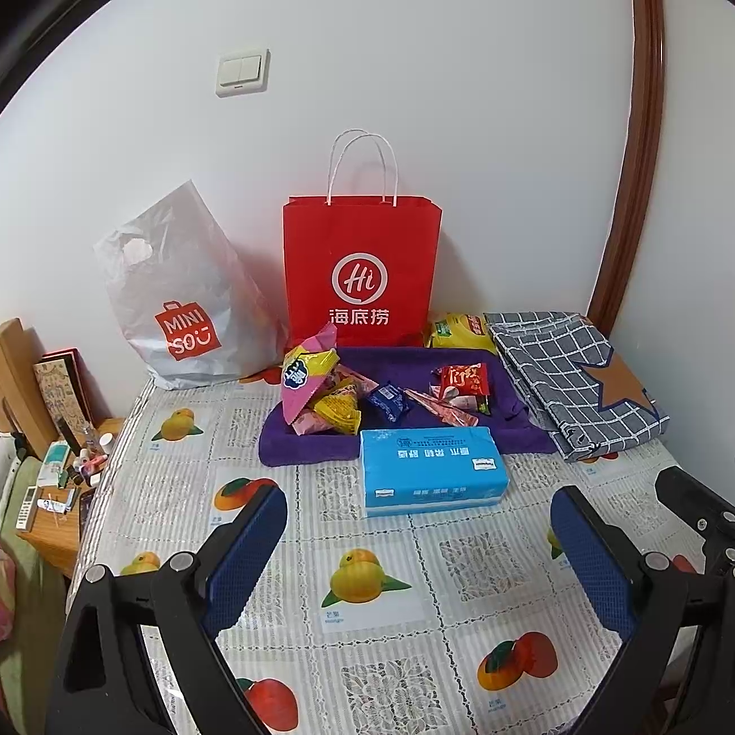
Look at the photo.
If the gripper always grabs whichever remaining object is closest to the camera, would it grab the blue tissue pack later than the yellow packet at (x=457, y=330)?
No.
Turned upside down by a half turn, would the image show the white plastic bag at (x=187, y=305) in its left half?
No.
